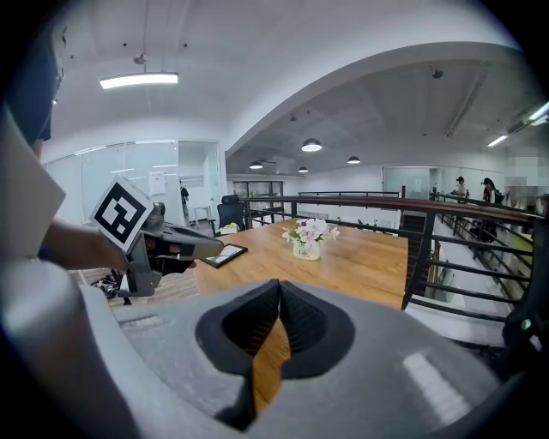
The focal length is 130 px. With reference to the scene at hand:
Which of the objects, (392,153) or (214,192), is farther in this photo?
(392,153)

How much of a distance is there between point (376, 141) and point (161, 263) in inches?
266.11

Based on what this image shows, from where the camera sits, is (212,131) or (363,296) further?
(212,131)

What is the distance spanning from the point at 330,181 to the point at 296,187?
6.086 ft

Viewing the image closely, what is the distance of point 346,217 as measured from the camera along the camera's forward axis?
577.8 centimetres

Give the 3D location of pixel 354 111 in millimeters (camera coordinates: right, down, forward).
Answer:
(2271, -3120, 2840)

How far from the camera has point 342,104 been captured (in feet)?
8.601

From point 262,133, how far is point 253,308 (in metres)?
5.093

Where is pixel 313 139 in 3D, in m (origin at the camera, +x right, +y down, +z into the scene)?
(0.900, -1.941, 2.895)

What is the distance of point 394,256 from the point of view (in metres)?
0.466

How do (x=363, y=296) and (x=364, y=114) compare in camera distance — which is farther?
(x=364, y=114)

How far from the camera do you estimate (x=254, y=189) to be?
6.335 m

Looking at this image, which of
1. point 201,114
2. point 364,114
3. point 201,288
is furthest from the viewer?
point 364,114

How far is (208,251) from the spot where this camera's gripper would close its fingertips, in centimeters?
12.0

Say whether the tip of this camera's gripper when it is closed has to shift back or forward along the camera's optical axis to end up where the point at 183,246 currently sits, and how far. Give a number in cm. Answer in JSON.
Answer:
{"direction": "forward", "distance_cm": 4.2}

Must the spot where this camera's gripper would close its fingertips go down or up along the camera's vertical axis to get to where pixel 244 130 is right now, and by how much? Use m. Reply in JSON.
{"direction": "up", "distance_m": 1.636}

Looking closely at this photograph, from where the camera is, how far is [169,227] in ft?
0.564

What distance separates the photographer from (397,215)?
3911 millimetres

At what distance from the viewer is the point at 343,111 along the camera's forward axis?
290.9cm

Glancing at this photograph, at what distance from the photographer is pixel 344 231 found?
868mm

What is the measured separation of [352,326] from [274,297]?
2.54 inches

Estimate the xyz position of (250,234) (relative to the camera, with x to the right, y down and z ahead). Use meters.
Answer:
(-0.199, 0.128, 0.925)

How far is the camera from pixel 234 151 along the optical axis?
2883 millimetres

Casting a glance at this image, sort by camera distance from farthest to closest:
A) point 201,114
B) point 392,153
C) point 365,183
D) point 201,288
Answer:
1. point 365,183
2. point 392,153
3. point 201,114
4. point 201,288

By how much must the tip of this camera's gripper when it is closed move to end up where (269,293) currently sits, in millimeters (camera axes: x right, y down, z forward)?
(1, 7, -13)

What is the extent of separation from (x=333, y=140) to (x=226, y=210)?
519.0cm

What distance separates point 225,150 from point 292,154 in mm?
4236
